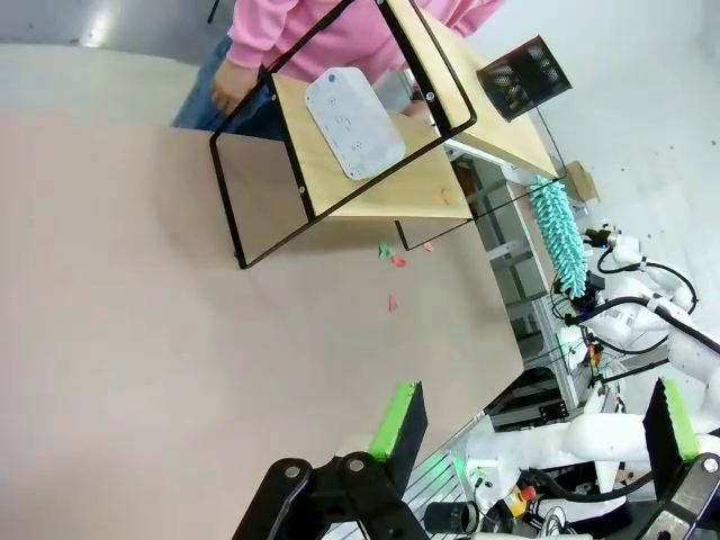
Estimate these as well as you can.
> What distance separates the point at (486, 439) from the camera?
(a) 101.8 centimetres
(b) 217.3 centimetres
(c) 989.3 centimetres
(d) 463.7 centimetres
a
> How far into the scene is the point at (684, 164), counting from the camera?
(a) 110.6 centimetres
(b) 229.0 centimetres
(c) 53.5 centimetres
b
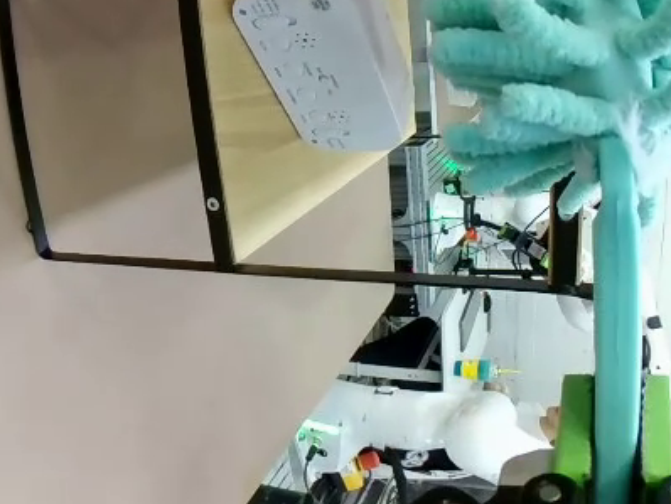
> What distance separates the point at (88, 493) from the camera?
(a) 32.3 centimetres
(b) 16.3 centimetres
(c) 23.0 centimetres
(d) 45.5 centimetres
d
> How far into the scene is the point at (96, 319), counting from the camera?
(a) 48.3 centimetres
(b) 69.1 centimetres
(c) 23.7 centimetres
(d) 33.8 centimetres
a
